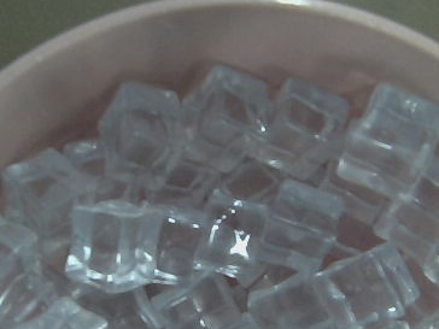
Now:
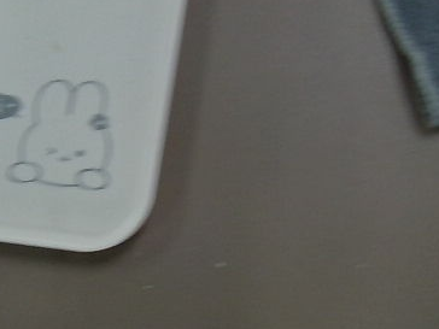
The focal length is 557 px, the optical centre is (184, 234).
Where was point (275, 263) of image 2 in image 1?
out of view
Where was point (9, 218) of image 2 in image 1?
out of view
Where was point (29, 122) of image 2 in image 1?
out of view
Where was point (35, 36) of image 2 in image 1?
out of view
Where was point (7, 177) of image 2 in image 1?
out of view
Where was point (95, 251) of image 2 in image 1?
out of view
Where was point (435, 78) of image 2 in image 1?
out of view
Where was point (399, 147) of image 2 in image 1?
out of view
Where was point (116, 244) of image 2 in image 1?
out of view
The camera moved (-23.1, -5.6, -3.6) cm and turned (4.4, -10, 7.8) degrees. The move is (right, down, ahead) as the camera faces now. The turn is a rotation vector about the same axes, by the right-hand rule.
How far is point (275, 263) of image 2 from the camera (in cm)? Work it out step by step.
Match in image 1: out of view, so can't triangulate
Depth ≈ 30.2 cm
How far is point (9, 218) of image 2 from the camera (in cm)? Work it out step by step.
Match in image 1: out of view, so can't triangulate
Depth ≈ 32.3 cm
